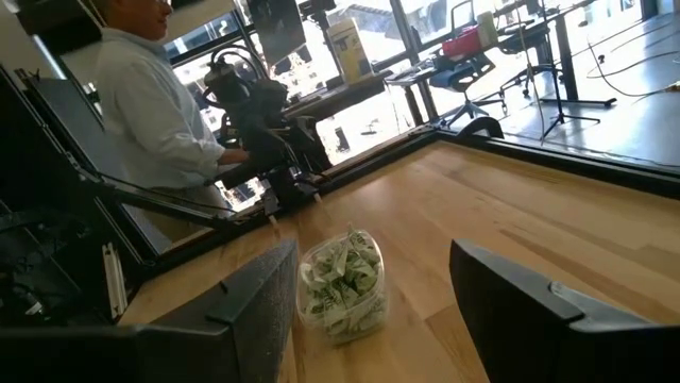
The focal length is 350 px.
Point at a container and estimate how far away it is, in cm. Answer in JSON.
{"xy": [343, 32], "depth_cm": 117.6}
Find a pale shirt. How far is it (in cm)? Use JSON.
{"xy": [171, 150], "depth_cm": 93.7}
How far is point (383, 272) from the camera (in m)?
0.351
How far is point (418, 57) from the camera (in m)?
3.341
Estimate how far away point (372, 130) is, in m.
3.182
